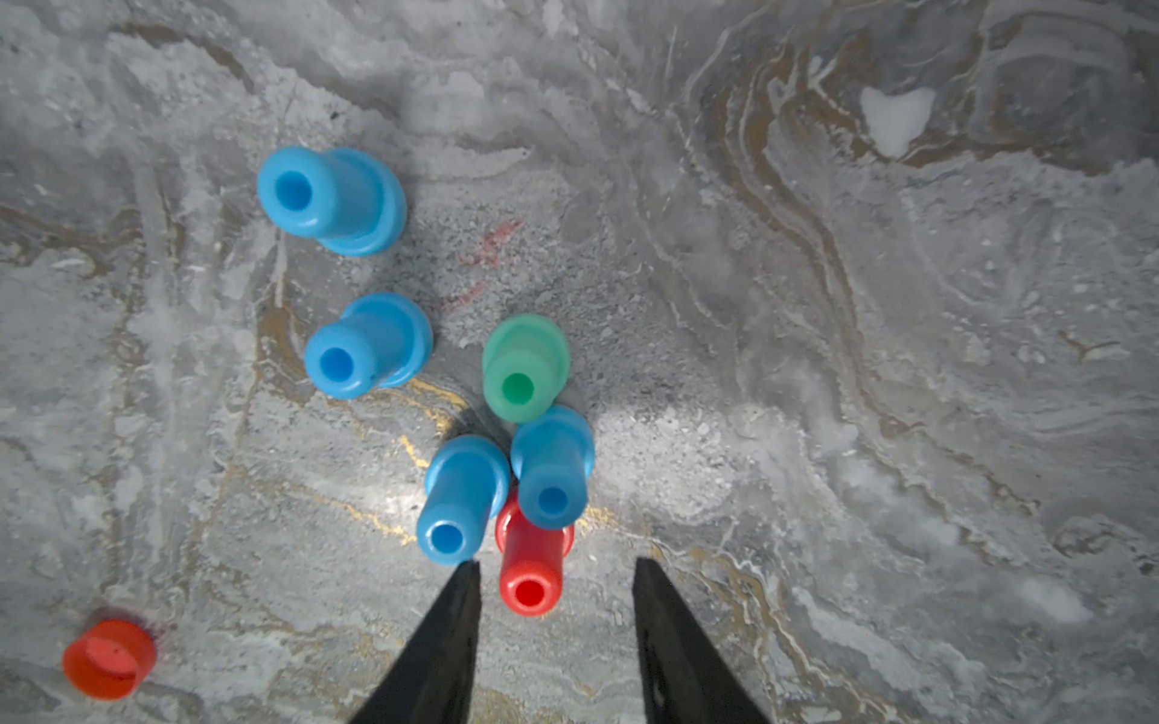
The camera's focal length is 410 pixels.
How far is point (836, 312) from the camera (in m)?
0.131
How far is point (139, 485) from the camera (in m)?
0.139
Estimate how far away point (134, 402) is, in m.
0.133
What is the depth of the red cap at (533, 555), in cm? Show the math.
Real span ~ 1.9 cm
Edge pixels: (498, 548), (562, 562)
Span in the image = sqrt((562 - 498)**2 + (562 - 548)**2) = 66 px
Depth = focal length * real span / span in the image = 410 * 1.9 / 66 = 11.8 cm
